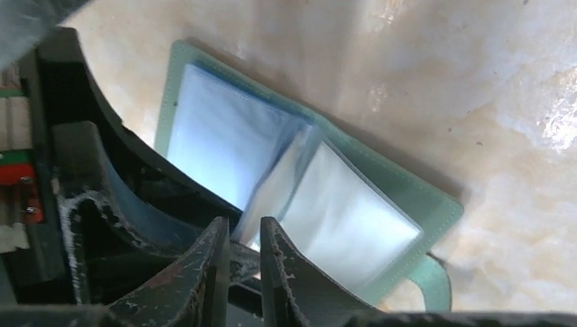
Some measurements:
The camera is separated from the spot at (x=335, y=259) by nine inches.
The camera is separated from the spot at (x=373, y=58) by seven inches.
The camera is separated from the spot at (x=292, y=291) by three inches.
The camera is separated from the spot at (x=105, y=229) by four inches.
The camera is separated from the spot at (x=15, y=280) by four inches.
